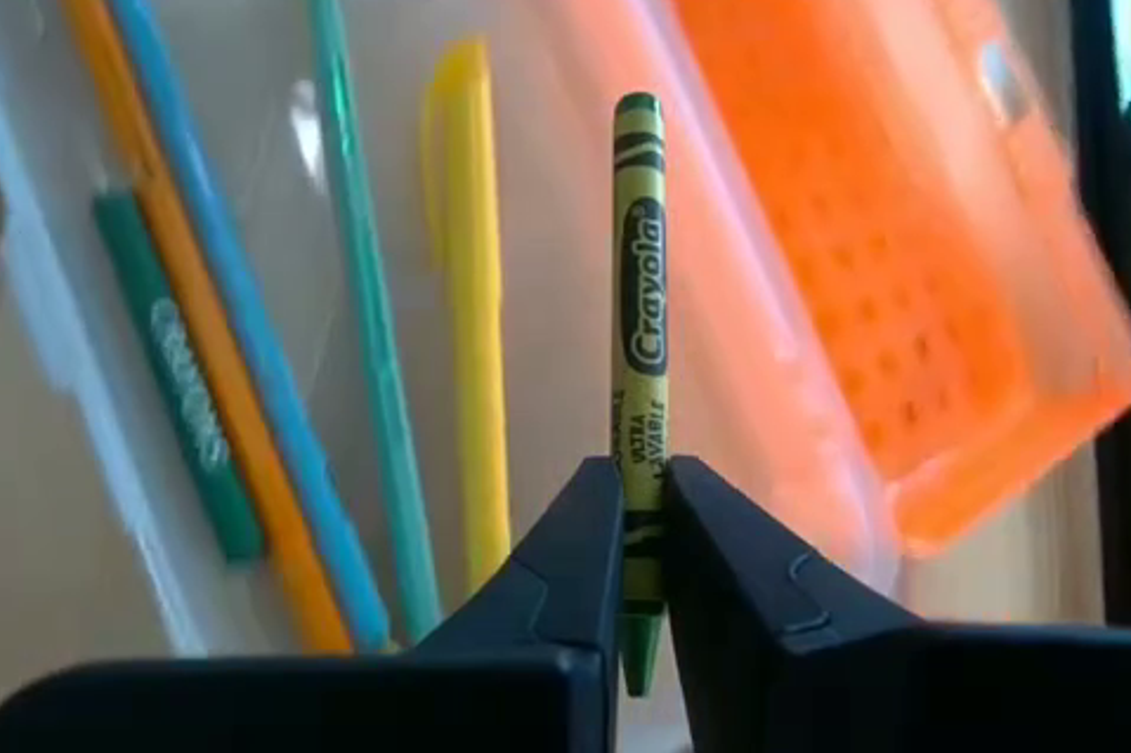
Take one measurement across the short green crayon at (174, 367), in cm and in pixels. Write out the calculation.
Physical size ≈ 7.7 cm
Endpoints: (107, 191), (248, 562)
Size in the image = √((248 − 107)² + (562 − 191)²) = 397 px
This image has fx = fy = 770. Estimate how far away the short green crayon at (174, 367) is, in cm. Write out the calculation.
Depth = focal length × physical size ÷ size in the image = 770 × 7.7 ÷ 397 = 14.9 cm
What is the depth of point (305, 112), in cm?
17.0
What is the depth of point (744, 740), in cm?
6.6
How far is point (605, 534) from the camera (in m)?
0.08
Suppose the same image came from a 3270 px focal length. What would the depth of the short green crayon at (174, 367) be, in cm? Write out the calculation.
Depth = focal length × physical size ÷ size in the image = 3270 × 7.7 ÷ 397 = 63.4 cm
